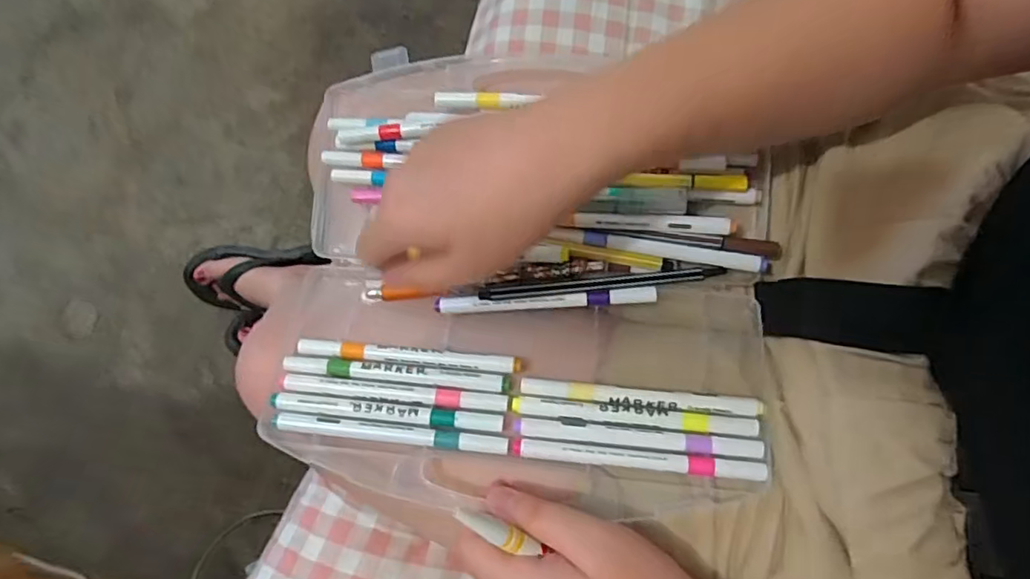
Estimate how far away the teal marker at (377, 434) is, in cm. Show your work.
Edge pixels: (272, 421), (509, 447)
True size parallel to the image plane ≈ 13.3 cm
Apparent size = √((509 − 272)² + (447 − 421)²) = 238 px
Focal length ≈ 590 px
Depth = focal length × true size ÷ apparent size = 590 × 13.3 ÷ 238 = 33.0 cm
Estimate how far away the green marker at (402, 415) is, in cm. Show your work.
Edge pixels: (271, 401), (503, 424)
True size parallel to the image plane ≈ 13.2 cm
Apparent size = √((503 − 271)² + (424 − 401)²) = 233 px
Depth = focal length × true size ÷ apparent size = 590 × 13.2 ÷ 233 = 33.4 cm
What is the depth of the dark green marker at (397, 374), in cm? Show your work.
Edge pixels: (283, 363), (510, 384)
True size parallel to the image plane ≈ 13.3 cm
Apparent size = √((510 − 283)² + (384 − 363)²) = 228 px
Depth = focal length × true size ÷ apparent size = 590 × 13.3 ÷ 228 = 34.4 cm
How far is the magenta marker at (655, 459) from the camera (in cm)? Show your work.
Edge pixels: (510, 448), (769, 474)
True size parallel to the image plane ≈ 14.0 cm
Apparent size = √((769 − 510)² + (474 − 448)²) = 260 px
Depth = focal length × true size ÷ apparent size = 590 × 14.0 ÷ 260 = 31.8 cm
